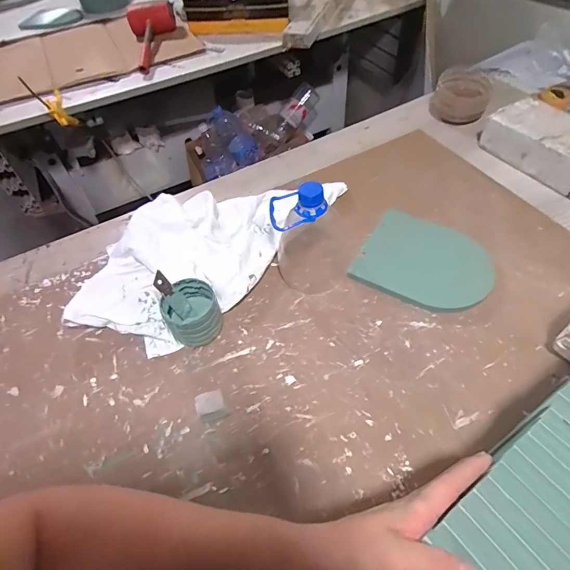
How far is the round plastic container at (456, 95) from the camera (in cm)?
73.2
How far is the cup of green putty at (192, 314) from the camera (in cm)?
47.6
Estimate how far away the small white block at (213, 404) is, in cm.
42.3
